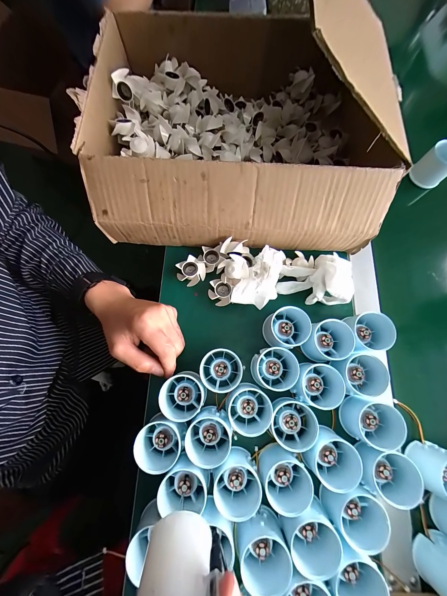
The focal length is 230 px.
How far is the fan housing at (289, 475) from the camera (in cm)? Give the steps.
Edge pixels: (266, 446), (300, 515)
Physical size: about 9.1 cm
Size in the image = sqrt((300 - 266)^2 + (515 - 446)^2) = 77 px
Distance = focal length * physical size / size in the image = 230 * 9.1 / 77 = 27.2 cm
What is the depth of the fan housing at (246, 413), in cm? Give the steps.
Edge pixels: (249, 383), (249, 437)
Physical size: about 6.7 cm
Size in the image = 437 - 383 = 54 px
Distance = focal length * physical size / size in the image = 230 * 6.7 / 54 = 28.5 cm
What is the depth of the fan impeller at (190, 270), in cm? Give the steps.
Edge pixels: (190, 254), (190, 287)
Physical size: about 5.0 cm
Size in the image = 287 - 254 = 33 px
Distance = focal length * physical size / size in the image = 230 * 5.0 / 33 = 34.8 cm
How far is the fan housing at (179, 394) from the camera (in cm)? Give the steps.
Edge pixels: (182, 372), (182, 422)
Physical size: about 6.2 cm
Size in the image = 422 - 372 = 50 px
Distance = focal length * physical size / size in the image = 230 * 6.2 / 50 = 28.5 cm
